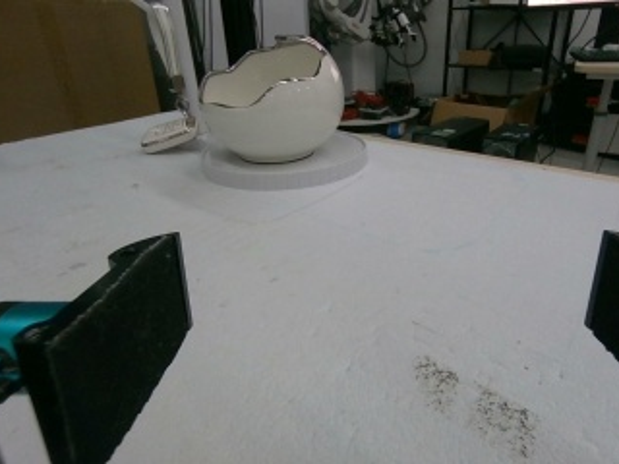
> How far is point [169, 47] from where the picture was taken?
That's 18.7 in.
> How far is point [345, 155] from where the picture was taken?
That's 15.9 in.
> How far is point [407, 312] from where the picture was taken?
That's 8.1 in.
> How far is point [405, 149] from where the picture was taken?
That's 18.5 in.
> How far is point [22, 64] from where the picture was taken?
That's 51.8 in.
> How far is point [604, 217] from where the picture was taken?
That's 11.2 in.
